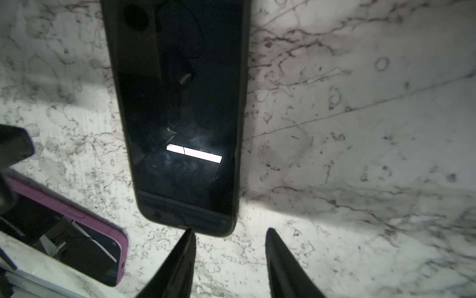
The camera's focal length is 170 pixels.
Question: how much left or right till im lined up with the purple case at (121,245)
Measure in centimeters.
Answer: Left by 9.5 cm.

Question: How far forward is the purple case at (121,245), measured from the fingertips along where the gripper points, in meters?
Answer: 0.031 m.

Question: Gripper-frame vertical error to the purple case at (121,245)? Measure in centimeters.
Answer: Down by 5.2 cm.

